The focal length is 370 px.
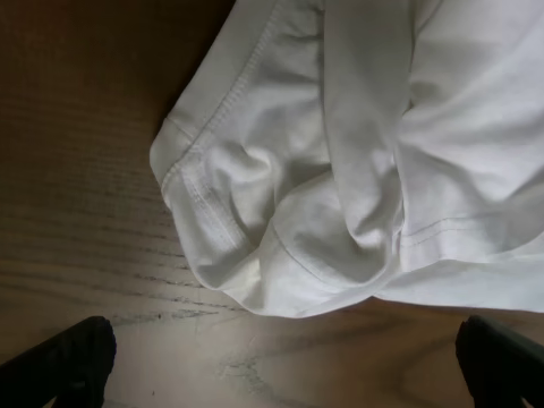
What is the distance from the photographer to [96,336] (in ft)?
0.290

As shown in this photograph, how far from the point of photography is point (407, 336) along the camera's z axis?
0.743ft

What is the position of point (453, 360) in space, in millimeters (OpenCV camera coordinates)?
(121, 104, 238)

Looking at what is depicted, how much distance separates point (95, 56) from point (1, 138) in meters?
0.055

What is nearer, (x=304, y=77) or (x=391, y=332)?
(x=304, y=77)

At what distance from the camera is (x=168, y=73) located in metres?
0.168

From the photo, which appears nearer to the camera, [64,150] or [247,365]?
[64,150]

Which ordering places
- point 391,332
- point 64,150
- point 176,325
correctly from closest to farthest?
point 64,150 → point 176,325 → point 391,332

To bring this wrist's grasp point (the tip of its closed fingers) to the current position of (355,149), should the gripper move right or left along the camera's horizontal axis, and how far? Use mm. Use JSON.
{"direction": "right", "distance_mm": 36}

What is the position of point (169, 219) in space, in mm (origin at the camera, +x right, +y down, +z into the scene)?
(-51, 8, 186)

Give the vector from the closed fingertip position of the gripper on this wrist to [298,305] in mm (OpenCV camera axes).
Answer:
(11, 20, 99)

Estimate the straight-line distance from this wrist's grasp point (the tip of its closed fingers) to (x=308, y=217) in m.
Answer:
0.087

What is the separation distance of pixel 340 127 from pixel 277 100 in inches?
1.31

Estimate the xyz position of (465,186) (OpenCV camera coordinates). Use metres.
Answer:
(0.096, -0.009, 0.179)

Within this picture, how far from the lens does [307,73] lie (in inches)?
6.92

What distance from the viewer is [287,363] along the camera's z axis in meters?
0.218

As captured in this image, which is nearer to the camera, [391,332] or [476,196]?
[476,196]

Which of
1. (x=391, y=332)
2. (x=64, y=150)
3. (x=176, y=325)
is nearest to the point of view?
(x=64, y=150)

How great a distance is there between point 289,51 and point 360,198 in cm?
7.7

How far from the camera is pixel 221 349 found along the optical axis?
0.688 feet

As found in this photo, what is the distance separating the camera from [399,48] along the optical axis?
0.167 meters

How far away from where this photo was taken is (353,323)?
0.218 meters

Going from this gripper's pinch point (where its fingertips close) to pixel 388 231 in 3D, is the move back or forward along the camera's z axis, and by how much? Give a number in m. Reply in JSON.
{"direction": "forward", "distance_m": 0.077}

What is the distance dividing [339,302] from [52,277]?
0.472 ft

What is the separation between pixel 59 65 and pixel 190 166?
69 millimetres

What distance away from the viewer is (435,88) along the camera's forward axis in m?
0.167

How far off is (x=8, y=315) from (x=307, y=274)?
151 millimetres
